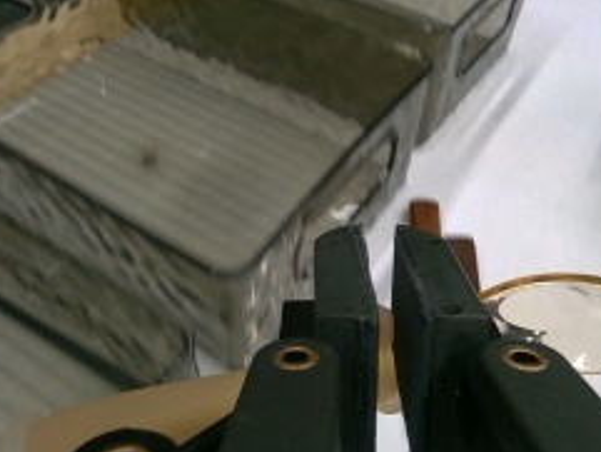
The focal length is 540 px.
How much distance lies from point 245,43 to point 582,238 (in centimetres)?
21.8

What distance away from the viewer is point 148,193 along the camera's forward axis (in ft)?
0.984

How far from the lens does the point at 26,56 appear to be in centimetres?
36.3

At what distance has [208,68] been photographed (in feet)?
1.159

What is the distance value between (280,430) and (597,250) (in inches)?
10.63

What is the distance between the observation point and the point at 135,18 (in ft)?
1.210

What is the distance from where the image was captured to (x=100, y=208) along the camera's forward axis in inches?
7.51

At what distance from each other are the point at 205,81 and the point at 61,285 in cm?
18.8

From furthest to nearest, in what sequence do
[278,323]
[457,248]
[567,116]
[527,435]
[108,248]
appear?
[567,116], [457,248], [278,323], [108,248], [527,435]

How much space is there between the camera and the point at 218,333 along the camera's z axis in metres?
0.209

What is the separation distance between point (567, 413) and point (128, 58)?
379mm

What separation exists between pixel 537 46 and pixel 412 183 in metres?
0.183

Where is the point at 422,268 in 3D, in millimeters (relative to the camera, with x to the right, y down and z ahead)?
(21, 7, 92)

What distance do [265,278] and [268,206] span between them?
0.107m

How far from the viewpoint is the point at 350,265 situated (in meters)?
0.095

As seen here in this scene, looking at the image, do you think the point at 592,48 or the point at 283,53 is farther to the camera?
the point at 592,48

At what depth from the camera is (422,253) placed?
0.325 feet

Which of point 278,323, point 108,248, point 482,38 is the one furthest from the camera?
point 482,38

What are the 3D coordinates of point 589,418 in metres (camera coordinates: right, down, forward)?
(0.032, 0.021, 0.058)

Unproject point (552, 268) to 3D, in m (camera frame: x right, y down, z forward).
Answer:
(0.129, 0.022, 0.269)

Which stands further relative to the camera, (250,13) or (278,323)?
(250,13)

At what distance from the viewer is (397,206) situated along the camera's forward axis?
0.969ft

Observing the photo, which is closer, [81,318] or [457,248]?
[81,318]
